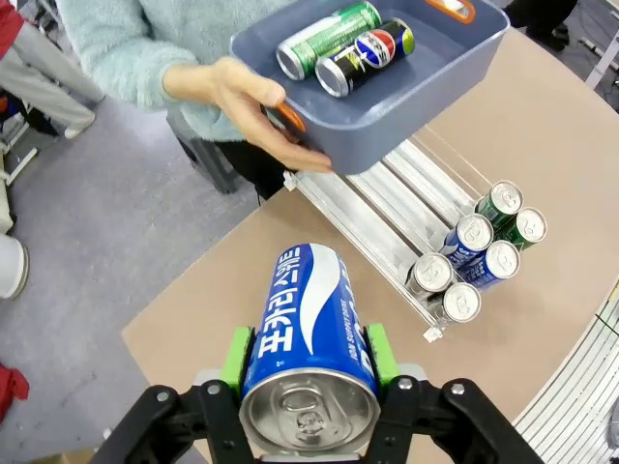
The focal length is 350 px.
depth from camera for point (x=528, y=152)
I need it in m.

About 0.600 metres.

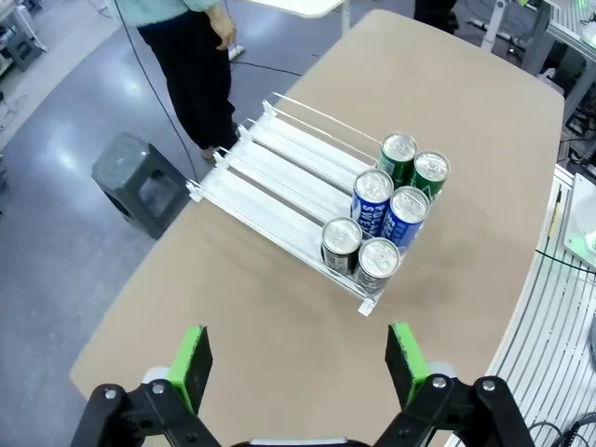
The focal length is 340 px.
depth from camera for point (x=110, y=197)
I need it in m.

About 1.443 metres.

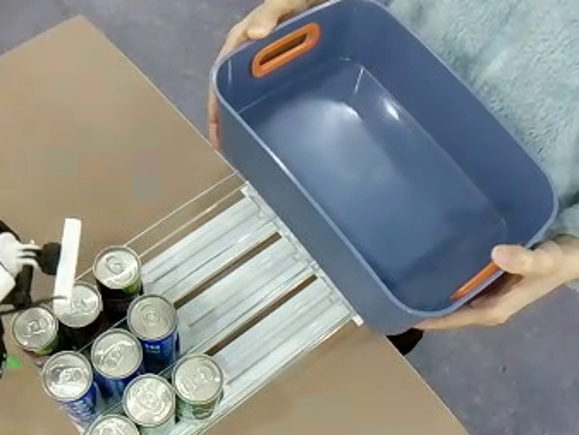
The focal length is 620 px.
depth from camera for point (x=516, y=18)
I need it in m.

About 0.568 metres.

